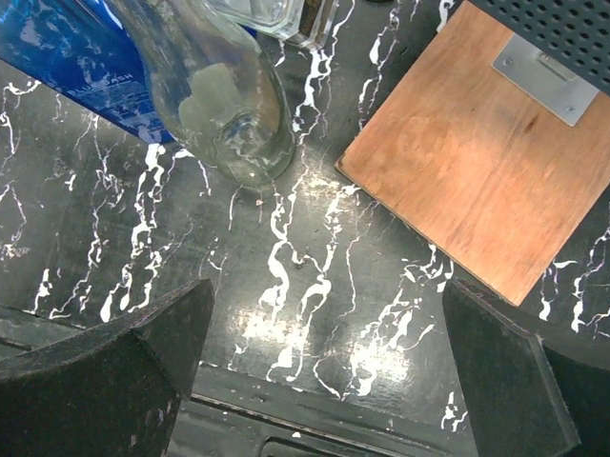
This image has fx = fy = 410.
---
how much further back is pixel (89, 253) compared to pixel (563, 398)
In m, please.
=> 0.34 m
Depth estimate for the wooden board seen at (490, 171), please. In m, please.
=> 0.38 m
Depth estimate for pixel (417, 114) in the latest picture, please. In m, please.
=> 0.39 m
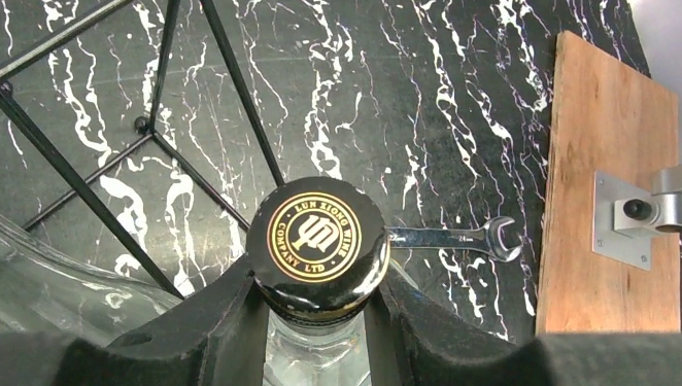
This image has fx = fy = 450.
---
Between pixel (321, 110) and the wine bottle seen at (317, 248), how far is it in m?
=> 0.32 m
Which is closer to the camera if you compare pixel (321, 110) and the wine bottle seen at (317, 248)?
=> the wine bottle seen at (317, 248)
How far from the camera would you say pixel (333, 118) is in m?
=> 0.41 m
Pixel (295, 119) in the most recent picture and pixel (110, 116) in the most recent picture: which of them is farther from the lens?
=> pixel (295, 119) in the most recent picture
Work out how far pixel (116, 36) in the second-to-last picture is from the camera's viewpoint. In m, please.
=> 0.24 m
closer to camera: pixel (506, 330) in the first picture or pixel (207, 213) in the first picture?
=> pixel (506, 330) in the first picture
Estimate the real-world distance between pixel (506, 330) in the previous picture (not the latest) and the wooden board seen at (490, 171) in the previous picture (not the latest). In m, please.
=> 0.33 m
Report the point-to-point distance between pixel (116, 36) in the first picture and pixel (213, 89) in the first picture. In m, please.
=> 0.07 m
